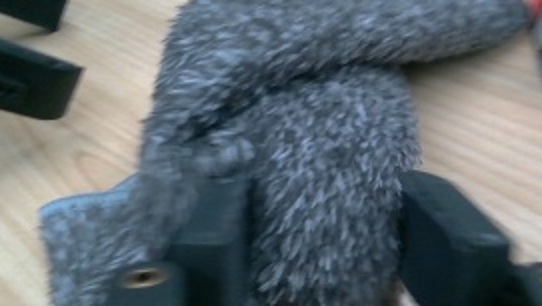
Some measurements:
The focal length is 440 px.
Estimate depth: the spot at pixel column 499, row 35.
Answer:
approximately 17.7 cm
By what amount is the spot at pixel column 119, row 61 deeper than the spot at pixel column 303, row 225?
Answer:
approximately 12.4 cm
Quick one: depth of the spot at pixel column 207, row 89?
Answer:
approximately 9.8 cm
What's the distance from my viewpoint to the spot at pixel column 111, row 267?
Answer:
approximately 10.0 cm
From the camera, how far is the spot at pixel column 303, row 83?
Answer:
approximately 11.7 cm
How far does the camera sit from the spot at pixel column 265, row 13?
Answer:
approximately 11.9 cm
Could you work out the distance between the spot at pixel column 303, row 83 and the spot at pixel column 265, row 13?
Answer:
approximately 2.2 cm
